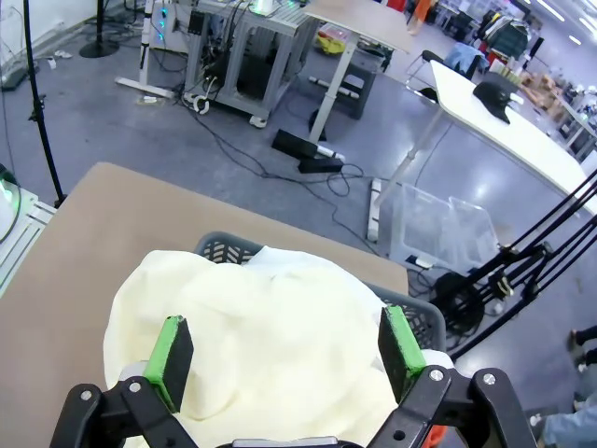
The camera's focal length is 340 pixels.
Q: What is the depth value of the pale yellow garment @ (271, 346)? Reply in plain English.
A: Along the camera's viewing axis, the pale yellow garment @ (271, 346) is 0.7 feet out.
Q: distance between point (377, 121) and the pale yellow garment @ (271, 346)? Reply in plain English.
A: The vector from point (377, 121) to the pale yellow garment @ (271, 346) has a length of 9.1 feet.
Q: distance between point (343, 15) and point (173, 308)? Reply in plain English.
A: The straight-line distance between point (343, 15) and point (173, 308) is 6.0 feet.
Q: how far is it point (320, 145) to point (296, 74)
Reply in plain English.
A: The segment joining point (320, 145) and point (296, 74) has a length of 2.7 feet.
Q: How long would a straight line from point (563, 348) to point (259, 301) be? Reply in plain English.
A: As the crow flies, point (563, 348) to point (259, 301) is 8.7 feet.
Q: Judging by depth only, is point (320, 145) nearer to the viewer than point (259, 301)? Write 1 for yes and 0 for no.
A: 0
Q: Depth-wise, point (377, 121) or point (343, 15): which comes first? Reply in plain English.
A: Looking at point (377, 121) and point (343, 15), what sits nearer the lens is point (343, 15).
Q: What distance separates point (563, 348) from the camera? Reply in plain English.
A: The estimated depth of point (563, 348) from the camera is 6.0 feet.
